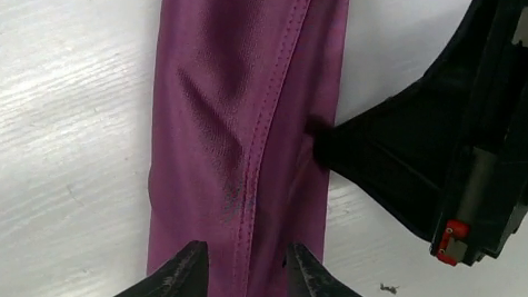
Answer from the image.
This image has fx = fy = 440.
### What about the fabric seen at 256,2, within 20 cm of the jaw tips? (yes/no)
yes

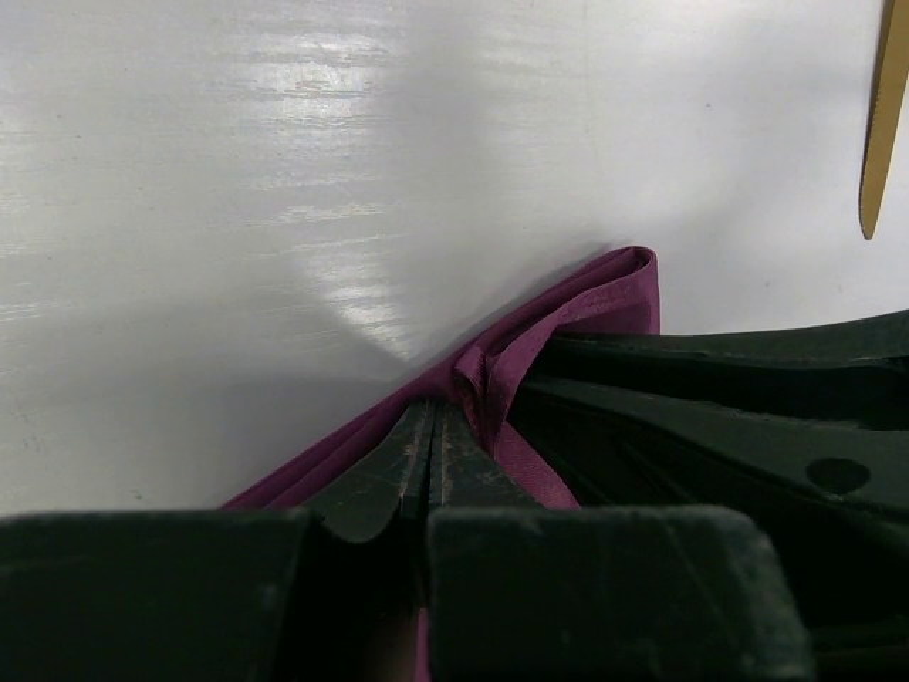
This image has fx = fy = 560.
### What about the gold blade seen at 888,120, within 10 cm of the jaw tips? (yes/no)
no

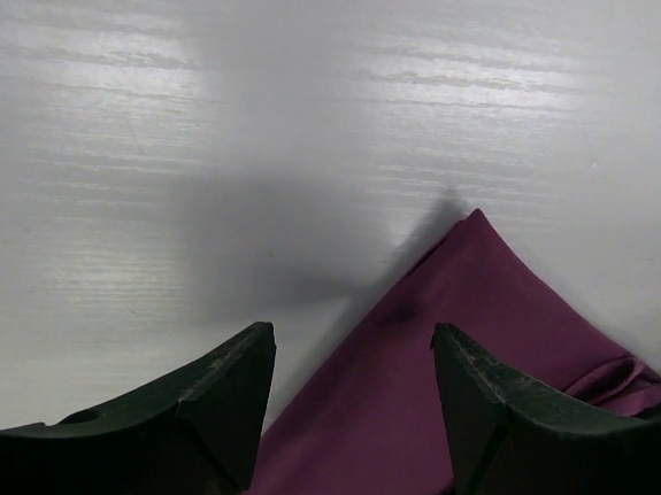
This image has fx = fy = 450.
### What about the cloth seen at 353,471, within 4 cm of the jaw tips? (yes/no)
no

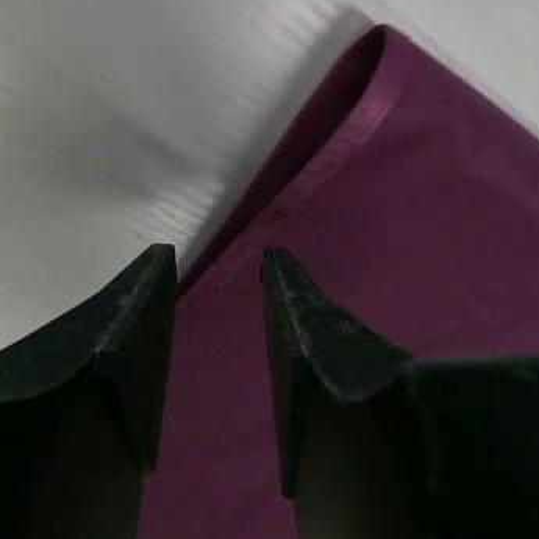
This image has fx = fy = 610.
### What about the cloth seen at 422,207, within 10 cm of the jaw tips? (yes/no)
yes

